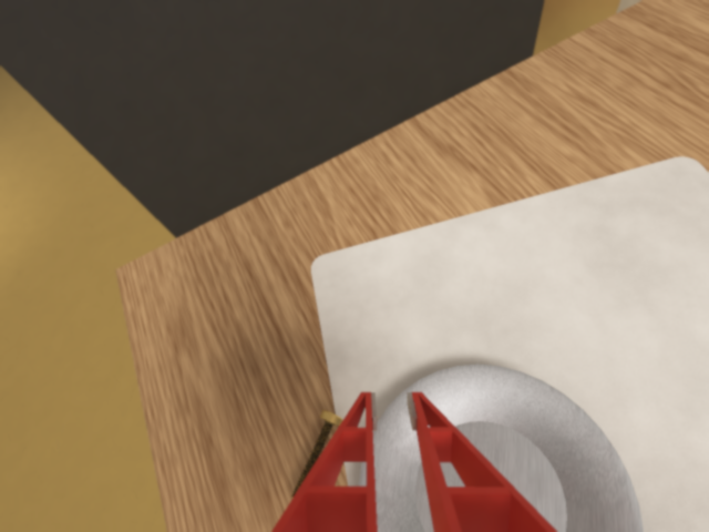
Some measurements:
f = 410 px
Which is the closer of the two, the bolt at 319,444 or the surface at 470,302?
the bolt at 319,444
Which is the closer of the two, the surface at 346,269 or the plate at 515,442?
the plate at 515,442
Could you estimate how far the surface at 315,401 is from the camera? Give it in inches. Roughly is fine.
approx. 11 inches
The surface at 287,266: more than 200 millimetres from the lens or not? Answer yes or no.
yes
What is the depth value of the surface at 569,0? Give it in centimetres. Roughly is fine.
approx. 194 centimetres
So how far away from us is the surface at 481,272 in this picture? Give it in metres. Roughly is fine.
approx. 0.31 metres
